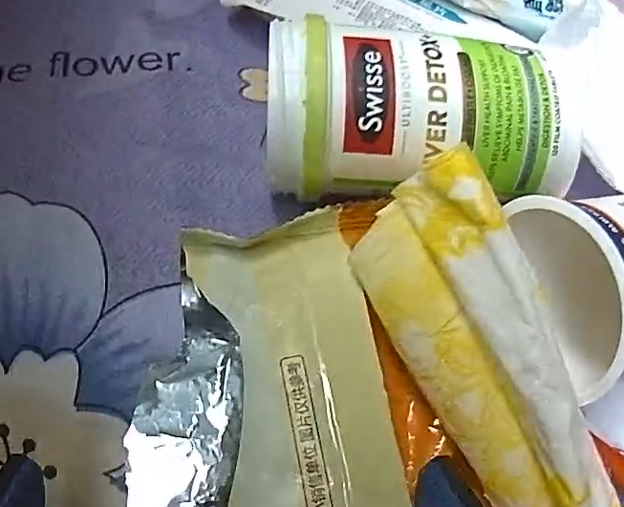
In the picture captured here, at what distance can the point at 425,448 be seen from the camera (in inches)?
4.81

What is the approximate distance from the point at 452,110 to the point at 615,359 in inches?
2.94

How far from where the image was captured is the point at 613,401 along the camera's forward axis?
15.8cm

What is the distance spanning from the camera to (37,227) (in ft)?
0.518

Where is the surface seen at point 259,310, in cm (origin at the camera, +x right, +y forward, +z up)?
(-1.2, 12.9, -1.3)

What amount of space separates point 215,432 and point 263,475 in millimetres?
13

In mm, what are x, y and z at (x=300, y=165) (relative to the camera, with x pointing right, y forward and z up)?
(-3, 152, 23)

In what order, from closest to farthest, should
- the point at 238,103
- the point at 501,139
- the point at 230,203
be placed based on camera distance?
the point at 501,139, the point at 230,203, the point at 238,103

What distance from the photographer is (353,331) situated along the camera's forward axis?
0.417ft

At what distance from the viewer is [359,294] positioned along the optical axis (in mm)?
131

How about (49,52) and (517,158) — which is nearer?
(517,158)

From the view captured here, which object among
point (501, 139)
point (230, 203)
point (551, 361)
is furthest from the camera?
point (230, 203)

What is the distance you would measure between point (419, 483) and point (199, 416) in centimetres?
4.8

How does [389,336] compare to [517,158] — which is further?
[517,158]

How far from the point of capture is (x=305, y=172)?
0.501 ft

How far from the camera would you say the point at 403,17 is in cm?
21.4

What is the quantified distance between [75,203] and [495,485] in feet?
0.452

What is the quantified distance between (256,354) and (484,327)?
0.049 metres

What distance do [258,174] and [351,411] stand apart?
0.297 ft

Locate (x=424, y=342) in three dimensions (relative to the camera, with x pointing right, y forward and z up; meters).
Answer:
(0.024, 0.124, -0.019)

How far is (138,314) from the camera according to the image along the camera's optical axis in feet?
0.501

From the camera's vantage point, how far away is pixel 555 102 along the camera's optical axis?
0.152 metres

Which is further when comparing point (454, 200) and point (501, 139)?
point (501, 139)
